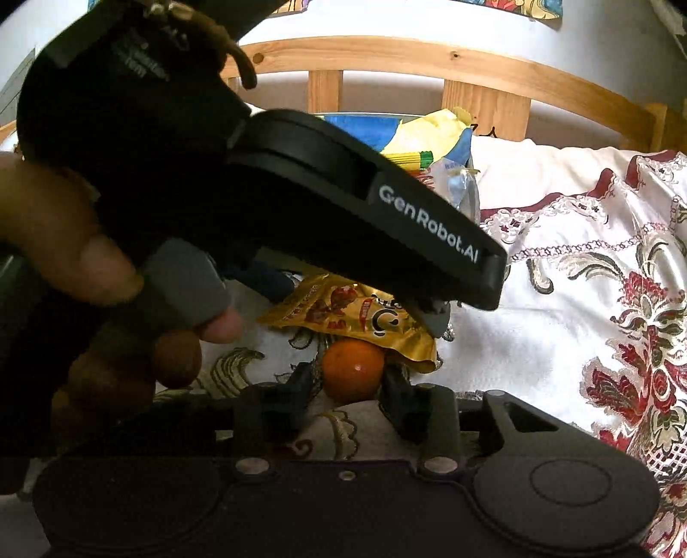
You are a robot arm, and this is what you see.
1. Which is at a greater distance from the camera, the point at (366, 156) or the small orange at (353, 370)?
The small orange at (353, 370) is the farther one.
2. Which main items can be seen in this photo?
A black gripper device, a hand, a shiny gold packet, a round orange object, a floral bedspread and a wooden bed frame
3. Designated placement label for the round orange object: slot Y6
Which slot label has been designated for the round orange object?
The designated label for the round orange object is slot Y6.
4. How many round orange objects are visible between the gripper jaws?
One round object
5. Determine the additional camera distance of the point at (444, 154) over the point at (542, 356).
Around 0.171m deeper.
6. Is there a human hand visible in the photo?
Yes, part of a human hand is visible on the left side.
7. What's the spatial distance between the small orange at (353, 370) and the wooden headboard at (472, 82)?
About 0.384m.
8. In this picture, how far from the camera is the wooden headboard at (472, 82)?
Close to 0.315m.
